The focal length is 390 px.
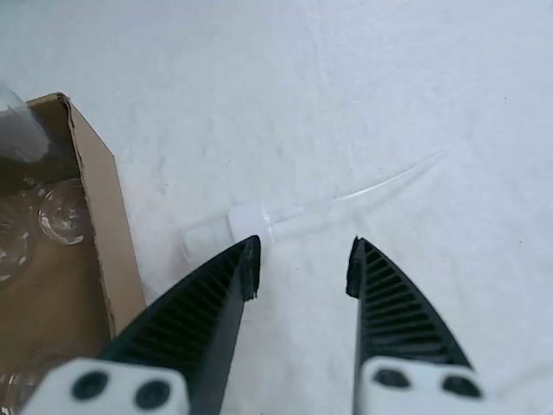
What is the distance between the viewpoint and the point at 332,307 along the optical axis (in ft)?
0.606

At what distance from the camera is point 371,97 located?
0.792ft

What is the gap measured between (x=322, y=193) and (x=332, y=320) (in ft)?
0.222

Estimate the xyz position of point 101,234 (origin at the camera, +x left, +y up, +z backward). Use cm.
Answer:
(7.3, -1.1, -15.6)

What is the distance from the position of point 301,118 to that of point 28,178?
149 mm

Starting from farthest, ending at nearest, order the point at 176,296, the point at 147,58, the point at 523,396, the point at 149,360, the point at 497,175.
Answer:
the point at 147,58 > the point at 497,175 > the point at 523,396 > the point at 176,296 > the point at 149,360

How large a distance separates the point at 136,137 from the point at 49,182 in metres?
0.053

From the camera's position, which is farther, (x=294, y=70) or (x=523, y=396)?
(x=294, y=70)

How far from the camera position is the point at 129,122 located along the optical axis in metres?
0.239

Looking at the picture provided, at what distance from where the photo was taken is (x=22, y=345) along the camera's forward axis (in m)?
0.180

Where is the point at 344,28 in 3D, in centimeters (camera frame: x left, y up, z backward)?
(-4.1, 12.3, -26.9)

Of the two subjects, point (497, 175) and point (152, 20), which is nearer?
point (497, 175)

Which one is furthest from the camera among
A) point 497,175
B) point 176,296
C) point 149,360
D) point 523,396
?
point 497,175

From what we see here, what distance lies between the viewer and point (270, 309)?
0.185 metres

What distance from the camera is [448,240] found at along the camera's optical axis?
0.198m

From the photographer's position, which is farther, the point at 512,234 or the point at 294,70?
the point at 294,70

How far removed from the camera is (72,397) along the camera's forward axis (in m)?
0.069

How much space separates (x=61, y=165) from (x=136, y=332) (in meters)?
0.139

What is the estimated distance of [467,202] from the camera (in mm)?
207

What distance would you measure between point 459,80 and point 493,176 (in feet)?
0.231

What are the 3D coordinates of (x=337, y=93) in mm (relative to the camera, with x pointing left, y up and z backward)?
(-32, 71, -244)

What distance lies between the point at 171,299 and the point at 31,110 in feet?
0.353

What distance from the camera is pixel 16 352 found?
0.586 ft
